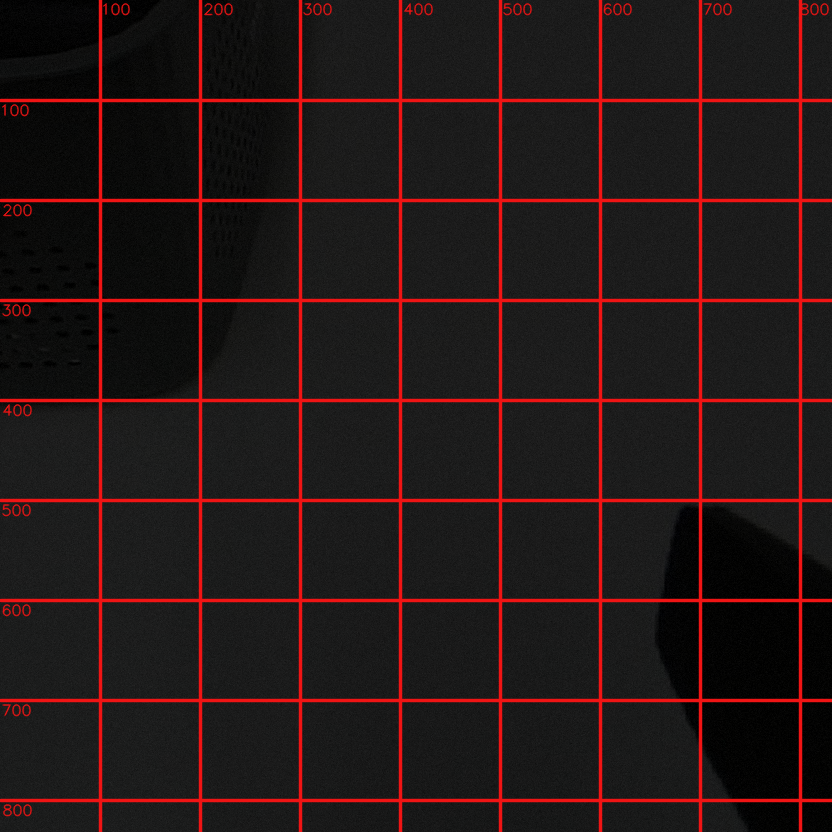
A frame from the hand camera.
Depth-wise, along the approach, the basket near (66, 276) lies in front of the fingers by 0.248m.
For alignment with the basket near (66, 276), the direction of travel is left.
